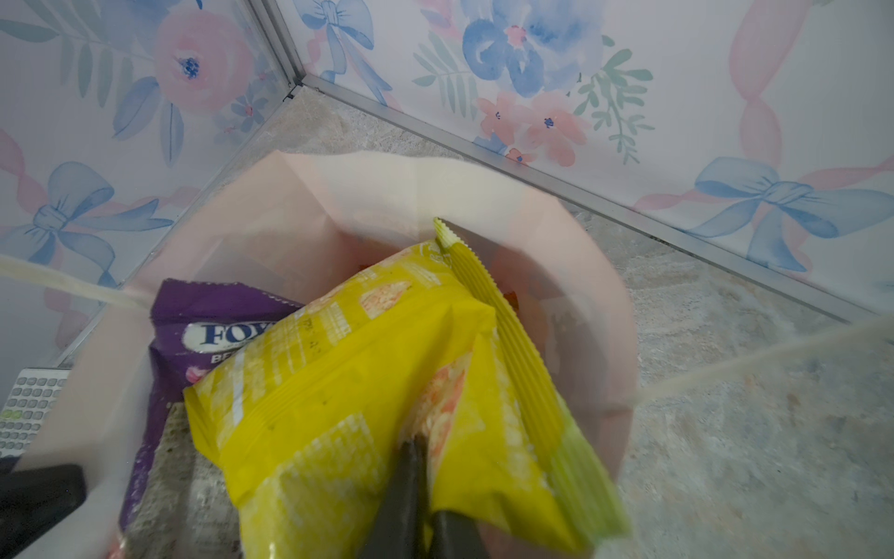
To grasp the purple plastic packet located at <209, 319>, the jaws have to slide left.
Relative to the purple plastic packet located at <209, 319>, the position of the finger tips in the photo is lower.
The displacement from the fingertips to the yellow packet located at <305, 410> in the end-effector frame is 3.5 cm left, 1.1 cm up and 0.7 cm forward.
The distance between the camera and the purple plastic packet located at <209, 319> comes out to 13.0 cm.
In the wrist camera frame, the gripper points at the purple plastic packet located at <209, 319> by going up.
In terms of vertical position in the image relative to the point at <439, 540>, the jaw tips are further up.
